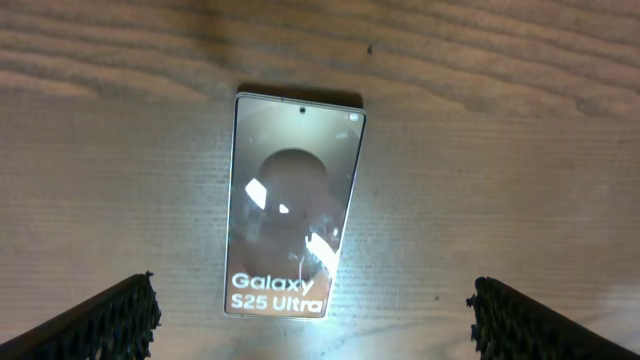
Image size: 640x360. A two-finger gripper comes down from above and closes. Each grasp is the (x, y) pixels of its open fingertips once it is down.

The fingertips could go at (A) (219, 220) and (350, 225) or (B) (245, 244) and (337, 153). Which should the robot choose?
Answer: A

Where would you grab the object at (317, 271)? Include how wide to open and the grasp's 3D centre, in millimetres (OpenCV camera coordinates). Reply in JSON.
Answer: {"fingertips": [[220, 217], [350, 227]], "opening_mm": 90, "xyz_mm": [-24, 29, 224]}

